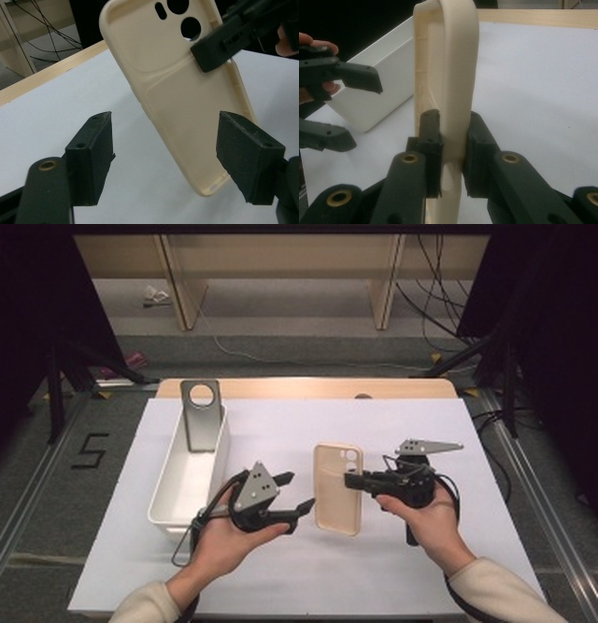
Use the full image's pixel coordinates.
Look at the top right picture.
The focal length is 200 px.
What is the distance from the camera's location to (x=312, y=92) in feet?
0.69

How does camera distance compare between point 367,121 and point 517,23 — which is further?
point 517,23

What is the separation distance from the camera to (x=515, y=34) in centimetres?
40.7

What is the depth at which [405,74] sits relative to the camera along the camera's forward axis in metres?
0.35

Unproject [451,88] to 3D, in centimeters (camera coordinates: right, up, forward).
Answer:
(0.1, 0.9, 7.8)

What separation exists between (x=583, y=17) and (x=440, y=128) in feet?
1.48

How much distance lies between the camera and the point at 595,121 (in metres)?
0.23

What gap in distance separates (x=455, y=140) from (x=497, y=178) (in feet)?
0.08

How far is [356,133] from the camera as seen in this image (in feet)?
1.18

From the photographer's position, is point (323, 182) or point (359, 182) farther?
point (323, 182)

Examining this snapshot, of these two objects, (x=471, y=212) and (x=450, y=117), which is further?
(x=471, y=212)

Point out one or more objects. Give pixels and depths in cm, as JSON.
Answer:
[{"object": "case wall", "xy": [451, 69], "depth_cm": 7.5}]

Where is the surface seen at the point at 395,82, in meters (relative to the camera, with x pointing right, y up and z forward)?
(-0.092, 0.050, 0.341)

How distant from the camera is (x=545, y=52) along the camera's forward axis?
0.34m

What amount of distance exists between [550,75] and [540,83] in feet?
0.06

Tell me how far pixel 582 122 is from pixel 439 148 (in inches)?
8.64

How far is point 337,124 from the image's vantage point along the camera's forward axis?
40.2cm

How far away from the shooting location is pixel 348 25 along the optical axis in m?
0.65
